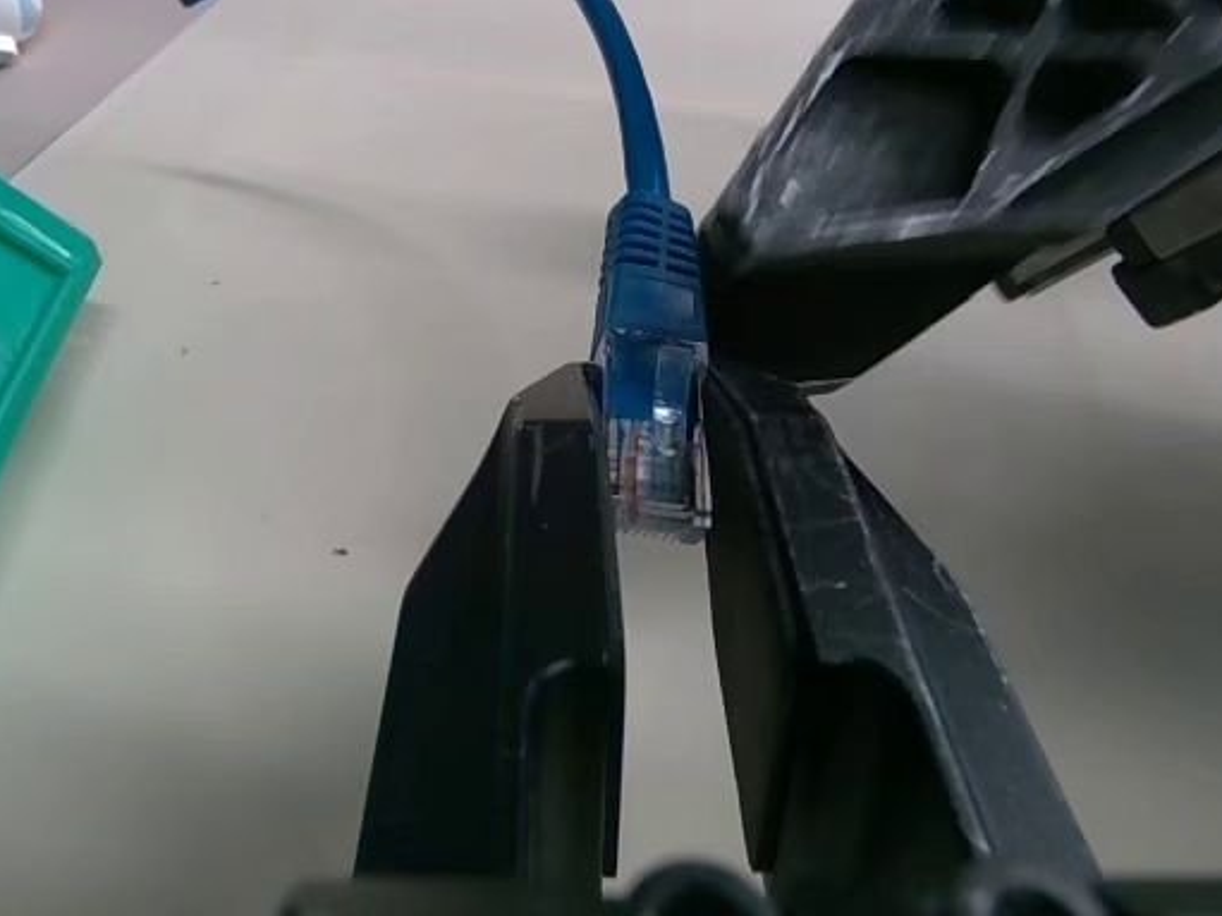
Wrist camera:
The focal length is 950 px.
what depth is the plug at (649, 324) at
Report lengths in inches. 3.8 inches
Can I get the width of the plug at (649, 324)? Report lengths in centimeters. 1.0 centimeters
